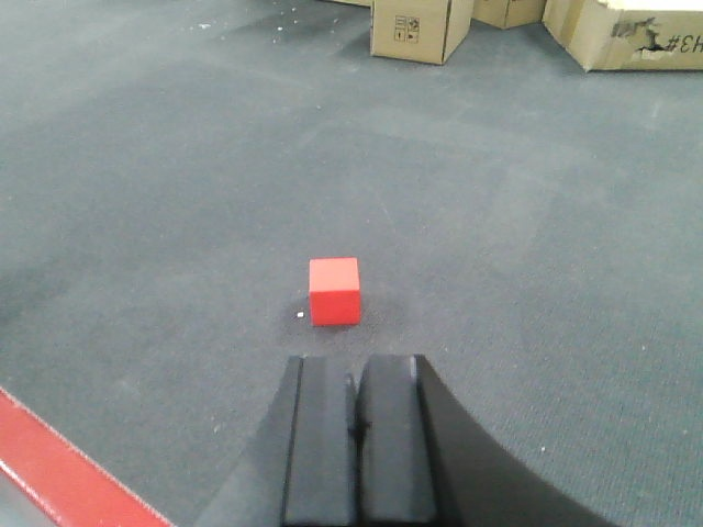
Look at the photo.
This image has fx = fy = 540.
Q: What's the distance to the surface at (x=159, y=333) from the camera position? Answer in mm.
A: 388
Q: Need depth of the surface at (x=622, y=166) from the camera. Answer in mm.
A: 560
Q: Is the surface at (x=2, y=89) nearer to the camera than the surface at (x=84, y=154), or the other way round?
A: surface at (x=84, y=154)
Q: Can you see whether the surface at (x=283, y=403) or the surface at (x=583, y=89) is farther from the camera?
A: surface at (x=583, y=89)
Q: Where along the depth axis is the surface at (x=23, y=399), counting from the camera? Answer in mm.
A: 345
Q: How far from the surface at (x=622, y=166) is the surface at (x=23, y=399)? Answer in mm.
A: 559
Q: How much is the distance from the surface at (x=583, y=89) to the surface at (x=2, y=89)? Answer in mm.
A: 765
